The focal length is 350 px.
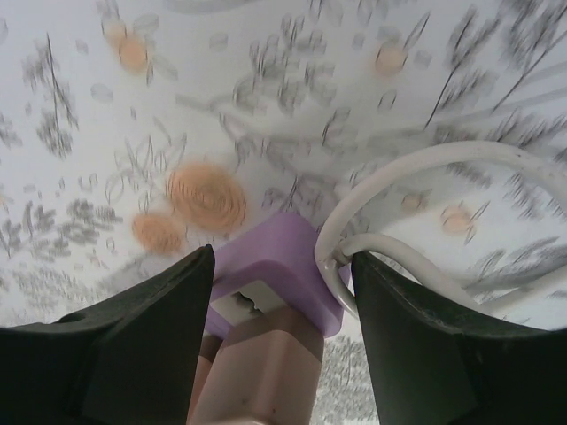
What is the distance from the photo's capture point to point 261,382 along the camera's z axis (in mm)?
115

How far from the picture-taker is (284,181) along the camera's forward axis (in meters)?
0.146

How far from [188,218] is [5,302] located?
0.203 meters

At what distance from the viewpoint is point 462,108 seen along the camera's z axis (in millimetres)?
114

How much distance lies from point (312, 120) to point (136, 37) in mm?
71

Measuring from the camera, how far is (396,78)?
4.48 inches

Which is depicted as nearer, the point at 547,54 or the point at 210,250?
the point at 547,54

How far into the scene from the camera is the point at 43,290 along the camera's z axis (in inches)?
9.53

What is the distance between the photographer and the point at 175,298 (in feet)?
0.327

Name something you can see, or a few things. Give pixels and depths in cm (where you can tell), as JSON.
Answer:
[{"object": "strip", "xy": [283, 257], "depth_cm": 12.9}, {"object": "white cable", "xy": [409, 163]}, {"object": "pink plug", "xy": [267, 363], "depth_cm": 12.1}]

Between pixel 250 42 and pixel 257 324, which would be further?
pixel 257 324

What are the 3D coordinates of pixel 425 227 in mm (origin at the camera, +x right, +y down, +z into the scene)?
(57, 7, 142)

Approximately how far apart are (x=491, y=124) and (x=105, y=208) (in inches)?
6.96

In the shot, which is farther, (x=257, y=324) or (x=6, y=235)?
(x=6, y=235)

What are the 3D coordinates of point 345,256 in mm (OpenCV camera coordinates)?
(24, 18, 140)

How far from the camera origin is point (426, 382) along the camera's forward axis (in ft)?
0.227

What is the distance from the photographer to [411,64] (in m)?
0.111

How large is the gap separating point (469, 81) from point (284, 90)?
0.199 ft
